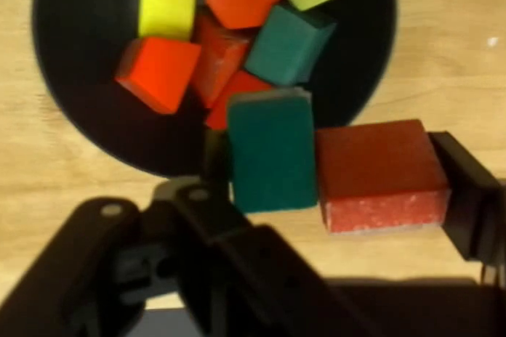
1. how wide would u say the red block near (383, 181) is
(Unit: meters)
0.034 m
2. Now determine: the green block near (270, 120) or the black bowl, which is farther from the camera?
Probably the black bowl.
